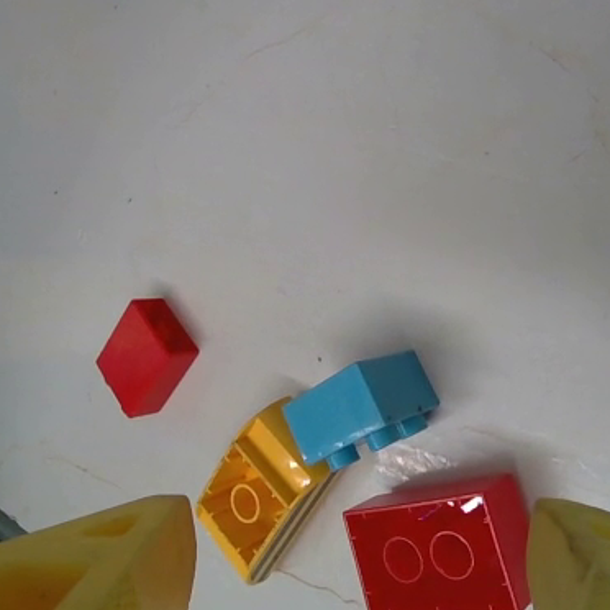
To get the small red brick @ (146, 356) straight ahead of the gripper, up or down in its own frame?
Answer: For pointing at the small red brick @ (146, 356), the required vertical shift in the gripper's frame is down.
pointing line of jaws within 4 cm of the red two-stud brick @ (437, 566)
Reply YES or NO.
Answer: NO
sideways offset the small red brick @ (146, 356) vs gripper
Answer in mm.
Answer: Should be 84 mm to the left.
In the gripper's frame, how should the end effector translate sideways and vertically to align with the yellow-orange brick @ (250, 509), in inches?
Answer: To line the gripper up with the yellow-orange brick @ (250, 509) in its own frame, it should move 1.4 in to the left and 3.5 in down.
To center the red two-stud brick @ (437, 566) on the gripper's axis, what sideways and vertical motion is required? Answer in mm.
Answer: To center the red two-stud brick @ (437, 566) on the tool axis, the gripper moves 21 mm to the right and 72 mm down.
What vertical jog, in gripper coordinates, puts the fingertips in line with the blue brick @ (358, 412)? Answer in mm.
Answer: The up/down offset of the blue brick @ (358, 412) from the tool axis, in the gripper's frame, is 35 mm down.
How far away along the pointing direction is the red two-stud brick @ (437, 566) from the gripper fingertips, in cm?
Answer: Estimated 5.5 cm.
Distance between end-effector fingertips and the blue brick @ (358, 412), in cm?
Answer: 8.2 cm in a straight line.
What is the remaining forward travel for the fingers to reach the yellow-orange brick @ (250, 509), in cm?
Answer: The yellow-orange brick @ (250, 509): 9.2 cm.
